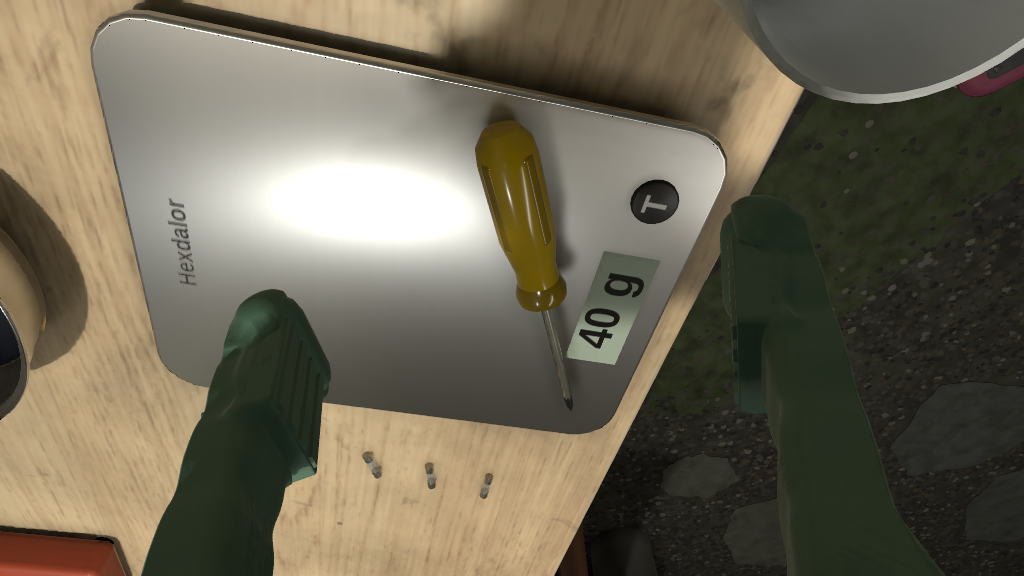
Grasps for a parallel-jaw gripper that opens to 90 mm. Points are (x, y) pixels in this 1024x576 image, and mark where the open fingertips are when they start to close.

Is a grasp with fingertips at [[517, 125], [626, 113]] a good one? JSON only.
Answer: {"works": false, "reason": "finger_hits_object"}

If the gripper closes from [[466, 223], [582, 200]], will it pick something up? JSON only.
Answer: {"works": true}

